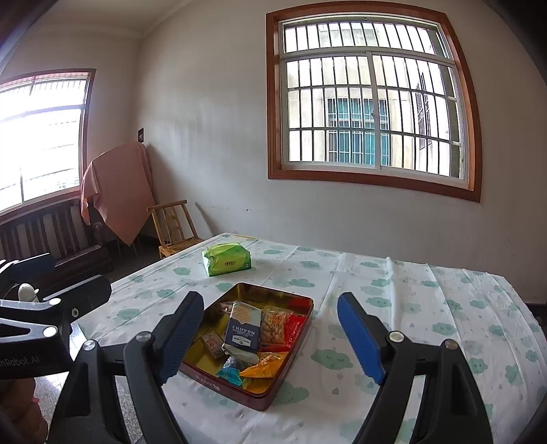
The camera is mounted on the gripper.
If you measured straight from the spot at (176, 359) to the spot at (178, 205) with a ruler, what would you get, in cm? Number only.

203.1

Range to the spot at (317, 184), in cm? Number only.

136.0

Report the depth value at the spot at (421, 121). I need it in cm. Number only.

105.2

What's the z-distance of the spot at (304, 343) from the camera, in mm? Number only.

345

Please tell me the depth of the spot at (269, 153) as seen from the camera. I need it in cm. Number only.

144.9

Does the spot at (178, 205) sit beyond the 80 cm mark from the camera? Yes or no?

Yes.

